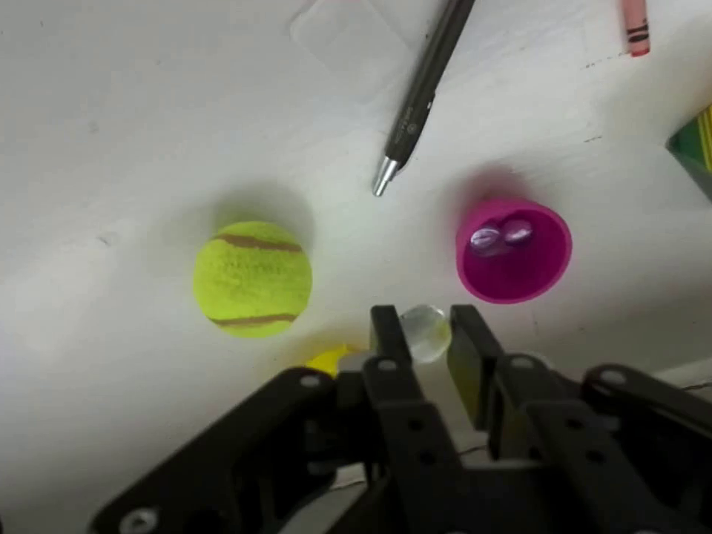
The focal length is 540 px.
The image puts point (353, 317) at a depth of 0.344 m.
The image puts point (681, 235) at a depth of 0.324 m.
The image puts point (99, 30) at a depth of 0.255 m.
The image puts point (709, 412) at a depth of 0.111 m.
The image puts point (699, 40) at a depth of 0.271 m.
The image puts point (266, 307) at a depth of 0.264 m.
